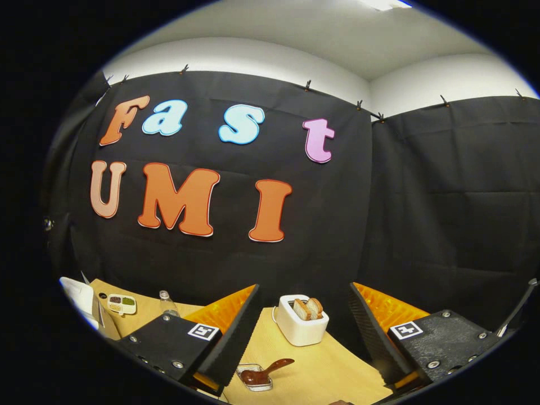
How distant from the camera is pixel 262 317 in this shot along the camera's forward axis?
628mm

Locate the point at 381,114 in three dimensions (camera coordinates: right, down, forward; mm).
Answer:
(809, -789, 1037)

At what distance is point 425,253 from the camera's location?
52.9 centimetres

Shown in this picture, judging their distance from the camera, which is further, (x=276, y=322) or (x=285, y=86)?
(x=285, y=86)

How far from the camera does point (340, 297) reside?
84.7cm

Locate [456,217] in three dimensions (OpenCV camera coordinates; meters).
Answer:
(0.756, 0.070, 0.439)

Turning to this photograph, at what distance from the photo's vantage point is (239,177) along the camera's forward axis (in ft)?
2.507

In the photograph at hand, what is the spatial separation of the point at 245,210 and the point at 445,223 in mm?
888

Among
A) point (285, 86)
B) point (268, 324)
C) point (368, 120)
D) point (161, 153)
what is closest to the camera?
point (268, 324)

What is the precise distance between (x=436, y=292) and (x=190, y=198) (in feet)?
3.733

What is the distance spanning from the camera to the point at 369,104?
1841 mm

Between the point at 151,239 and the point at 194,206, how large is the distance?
0.959ft

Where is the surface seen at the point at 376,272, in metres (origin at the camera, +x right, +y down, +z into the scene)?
(0.527, 0.412, 0.738)

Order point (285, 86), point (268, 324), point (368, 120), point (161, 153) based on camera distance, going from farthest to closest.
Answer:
point (368, 120), point (285, 86), point (161, 153), point (268, 324)

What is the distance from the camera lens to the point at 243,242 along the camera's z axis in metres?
0.790

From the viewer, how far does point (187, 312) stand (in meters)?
0.578

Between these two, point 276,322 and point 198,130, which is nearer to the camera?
point 276,322

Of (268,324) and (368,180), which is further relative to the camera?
(368,180)

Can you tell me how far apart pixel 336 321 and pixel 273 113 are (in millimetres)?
1345

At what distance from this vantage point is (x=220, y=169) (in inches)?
29.22

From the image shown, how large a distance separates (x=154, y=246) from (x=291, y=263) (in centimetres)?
67.8

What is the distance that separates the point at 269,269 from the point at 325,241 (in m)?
0.330

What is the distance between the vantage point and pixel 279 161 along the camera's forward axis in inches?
31.64
